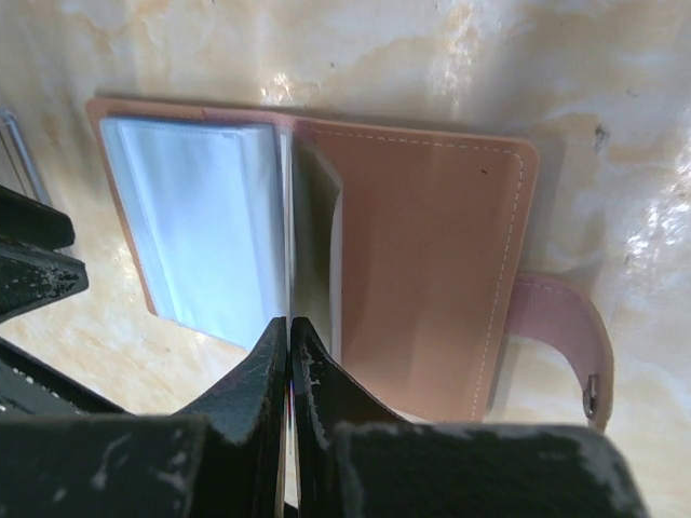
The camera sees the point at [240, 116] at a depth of 0.15 metres.
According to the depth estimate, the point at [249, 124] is 0.15 metres from the camera.
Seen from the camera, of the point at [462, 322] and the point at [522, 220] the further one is the point at [462, 322].
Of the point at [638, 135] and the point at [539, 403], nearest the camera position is the point at [638, 135].
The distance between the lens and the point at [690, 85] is 0.10 metres.
